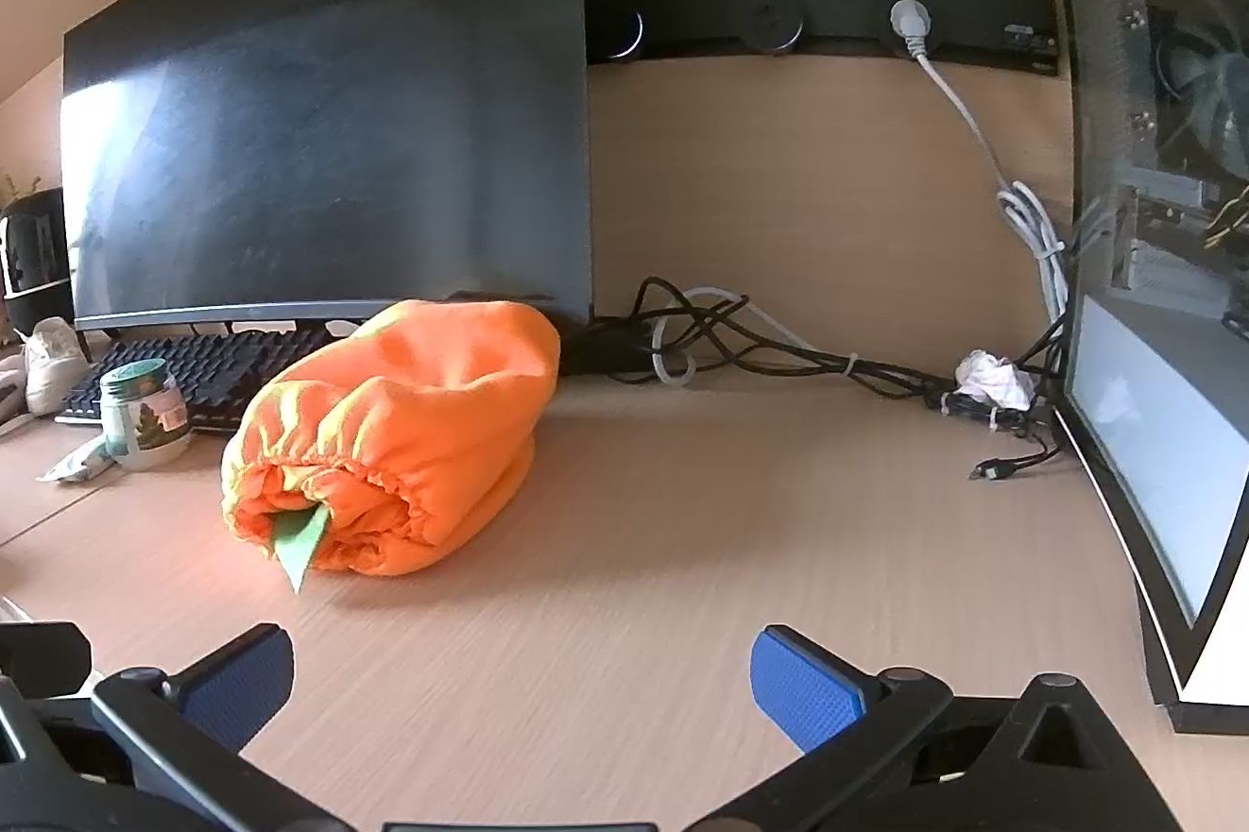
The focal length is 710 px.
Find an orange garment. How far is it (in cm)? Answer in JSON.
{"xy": [402, 428], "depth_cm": 35.9}
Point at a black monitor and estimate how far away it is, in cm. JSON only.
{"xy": [333, 117], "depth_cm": 51.0}
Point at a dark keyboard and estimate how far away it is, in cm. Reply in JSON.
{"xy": [218, 368], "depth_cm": 62.1}
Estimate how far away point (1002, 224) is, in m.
0.467
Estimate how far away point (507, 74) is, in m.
0.438
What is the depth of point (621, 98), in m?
0.568
